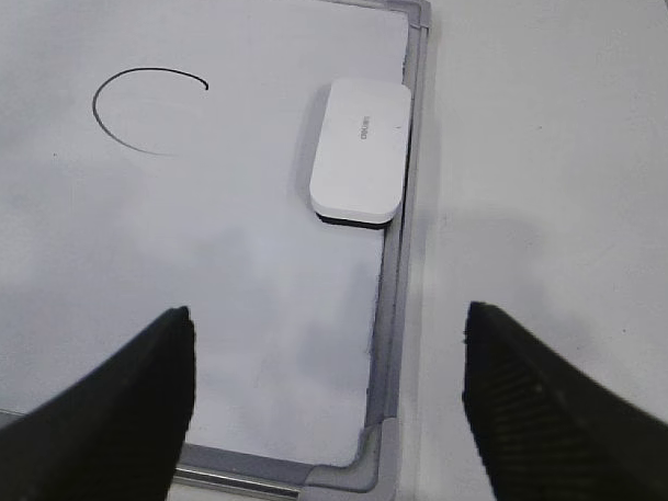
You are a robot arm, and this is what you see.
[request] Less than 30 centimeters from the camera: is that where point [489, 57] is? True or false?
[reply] False
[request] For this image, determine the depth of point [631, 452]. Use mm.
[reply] 69 millimeters.
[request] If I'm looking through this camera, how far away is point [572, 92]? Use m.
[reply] That's 0.452 meters.
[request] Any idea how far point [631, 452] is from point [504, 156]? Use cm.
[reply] Straight line: 36.5 centimeters.
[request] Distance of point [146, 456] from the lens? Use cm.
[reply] Looks like 9.5 centimeters.
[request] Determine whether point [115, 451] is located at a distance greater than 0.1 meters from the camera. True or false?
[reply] False
